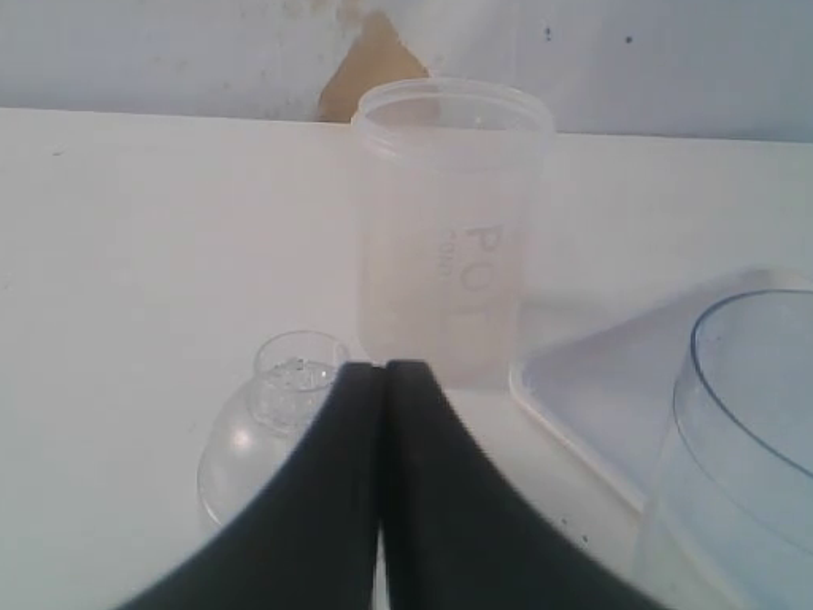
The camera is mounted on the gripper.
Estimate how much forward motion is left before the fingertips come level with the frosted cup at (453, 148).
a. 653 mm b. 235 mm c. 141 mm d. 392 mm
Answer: b
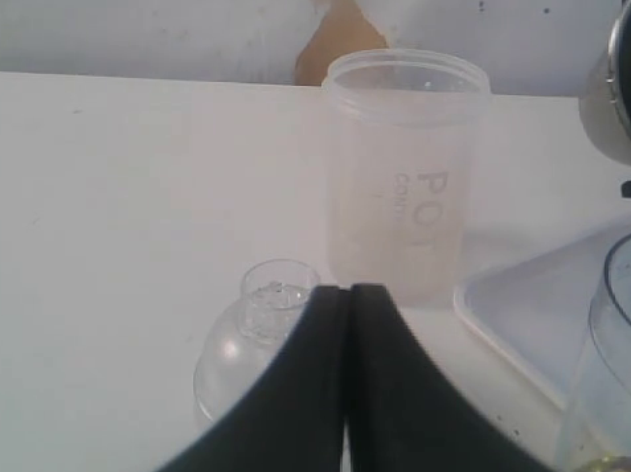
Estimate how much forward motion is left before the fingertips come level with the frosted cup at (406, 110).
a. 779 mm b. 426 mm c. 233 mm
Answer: c
